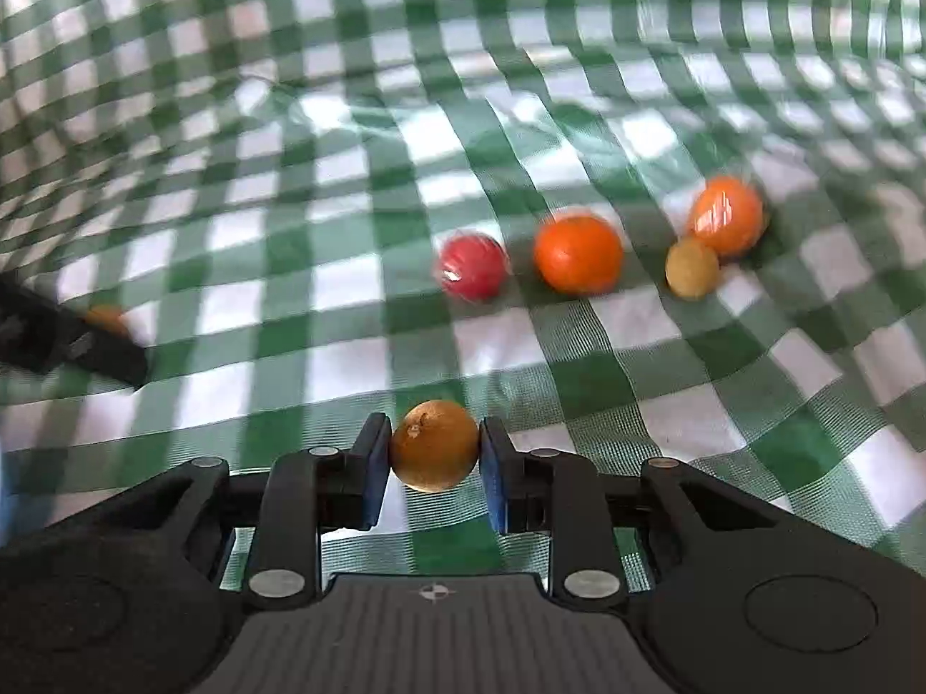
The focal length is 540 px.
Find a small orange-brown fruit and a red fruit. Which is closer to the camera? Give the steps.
Small orange-brown fruit: at (435, 445), depth ≈ 12.2 cm
Red fruit: at (472, 264), depth ≈ 22.1 cm
Compare the depths: 12.2 < 22.1
Closer: small orange-brown fruit
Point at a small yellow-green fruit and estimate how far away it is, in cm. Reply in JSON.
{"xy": [692, 266], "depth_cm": 21.0}
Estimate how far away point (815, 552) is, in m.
0.05
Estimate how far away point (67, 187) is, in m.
0.39
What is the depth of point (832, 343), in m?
0.18
